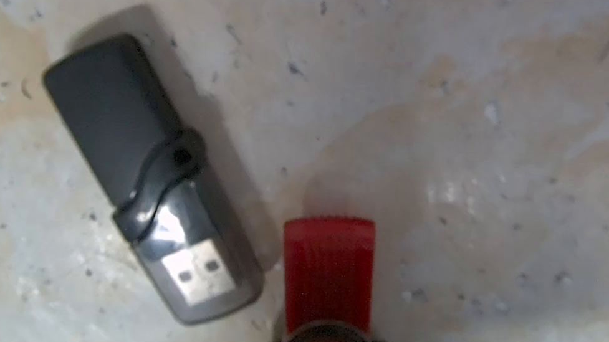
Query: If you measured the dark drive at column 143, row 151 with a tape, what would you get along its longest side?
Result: 55 millimeters
